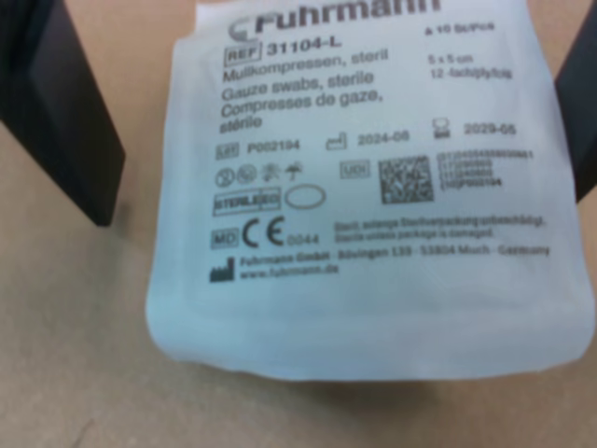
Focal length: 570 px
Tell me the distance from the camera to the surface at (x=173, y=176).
0.101 m

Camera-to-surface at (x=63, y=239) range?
0.126 m

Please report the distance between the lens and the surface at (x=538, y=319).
0.087 m

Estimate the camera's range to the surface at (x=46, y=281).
0.122 m

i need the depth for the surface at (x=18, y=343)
0.117 m

